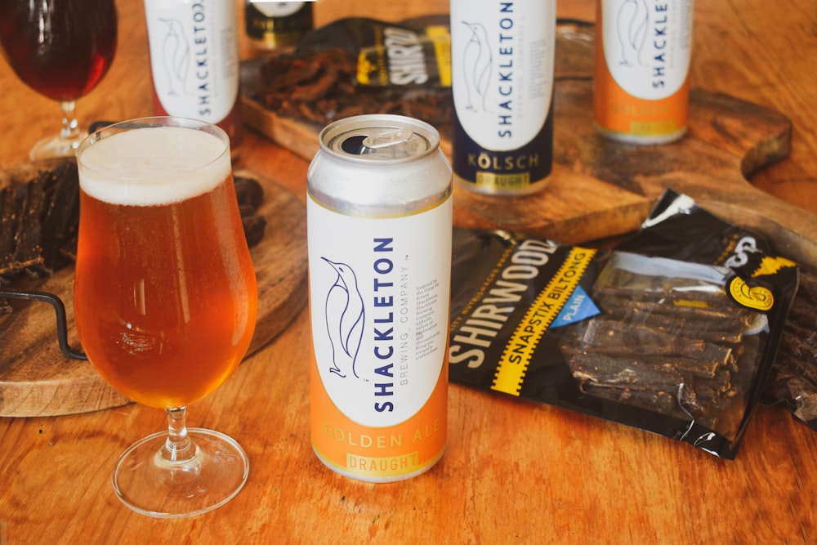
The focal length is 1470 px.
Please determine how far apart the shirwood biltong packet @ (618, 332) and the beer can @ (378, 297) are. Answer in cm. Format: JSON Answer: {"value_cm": 18.9}
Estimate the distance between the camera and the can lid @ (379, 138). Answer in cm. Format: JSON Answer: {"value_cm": 66.5}
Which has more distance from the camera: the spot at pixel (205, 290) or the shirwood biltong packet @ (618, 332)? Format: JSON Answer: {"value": "shirwood biltong packet @ (618, 332)"}
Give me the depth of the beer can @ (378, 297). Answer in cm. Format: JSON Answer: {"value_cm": 66.6}
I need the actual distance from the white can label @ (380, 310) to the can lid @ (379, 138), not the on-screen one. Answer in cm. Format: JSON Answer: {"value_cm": 7.8}
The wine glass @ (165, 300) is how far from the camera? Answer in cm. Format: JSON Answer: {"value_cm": 66.4}
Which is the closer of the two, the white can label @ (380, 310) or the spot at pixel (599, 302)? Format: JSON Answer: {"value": "white can label @ (380, 310)"}
